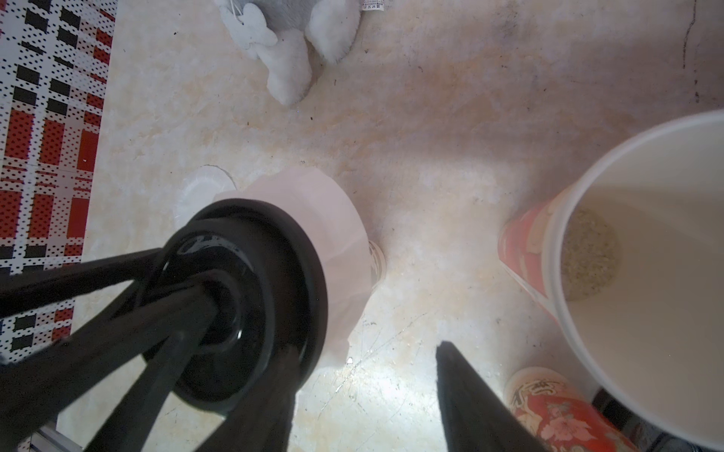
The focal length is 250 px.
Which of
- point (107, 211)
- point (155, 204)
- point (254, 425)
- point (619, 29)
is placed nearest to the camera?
point (254, 425)

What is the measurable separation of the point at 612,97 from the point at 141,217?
23.44 inches

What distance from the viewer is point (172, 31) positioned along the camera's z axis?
1.289 ft

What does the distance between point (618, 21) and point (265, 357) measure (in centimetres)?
36.1

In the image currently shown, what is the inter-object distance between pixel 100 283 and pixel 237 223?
0.059m

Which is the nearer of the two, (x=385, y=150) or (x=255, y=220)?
(x=255, y=220)

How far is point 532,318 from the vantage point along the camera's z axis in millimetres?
230

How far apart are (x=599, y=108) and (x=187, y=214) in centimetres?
48.6

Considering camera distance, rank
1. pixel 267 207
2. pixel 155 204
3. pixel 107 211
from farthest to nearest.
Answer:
pixel 107 211
pixel 155 204
pixel 267 207

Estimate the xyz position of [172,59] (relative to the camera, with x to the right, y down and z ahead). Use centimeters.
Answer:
(-29.7, -23.4, 38.9)

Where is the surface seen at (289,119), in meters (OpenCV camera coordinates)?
(-0.094, -0.120, 0.319)

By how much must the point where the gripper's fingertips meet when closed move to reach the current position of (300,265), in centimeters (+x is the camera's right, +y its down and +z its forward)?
(-2.6, -3.4, 0.6)

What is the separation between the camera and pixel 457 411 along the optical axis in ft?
0.261

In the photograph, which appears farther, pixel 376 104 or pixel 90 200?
pixel 90 200

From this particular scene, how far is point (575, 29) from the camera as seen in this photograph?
0.232 meters

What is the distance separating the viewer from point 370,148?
28.5cm

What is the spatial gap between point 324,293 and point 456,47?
0.910 feet

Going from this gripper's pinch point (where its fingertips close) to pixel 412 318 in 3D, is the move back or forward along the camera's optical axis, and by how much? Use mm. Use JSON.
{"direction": "forward", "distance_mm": 166}

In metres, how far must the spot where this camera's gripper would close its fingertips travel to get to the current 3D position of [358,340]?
0.195

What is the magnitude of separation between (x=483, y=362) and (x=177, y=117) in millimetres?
497

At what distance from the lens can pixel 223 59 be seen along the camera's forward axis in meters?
0.358

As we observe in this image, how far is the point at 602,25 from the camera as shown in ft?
0.742

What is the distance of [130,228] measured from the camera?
0.397 m

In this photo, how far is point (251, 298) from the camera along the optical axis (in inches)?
3.94

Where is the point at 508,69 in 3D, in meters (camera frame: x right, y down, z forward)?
(0.140, -0.139, 0.247)

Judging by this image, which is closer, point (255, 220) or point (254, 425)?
point (254, 425)

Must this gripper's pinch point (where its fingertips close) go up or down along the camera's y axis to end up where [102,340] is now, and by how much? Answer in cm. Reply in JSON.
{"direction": "up", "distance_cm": 1.9}
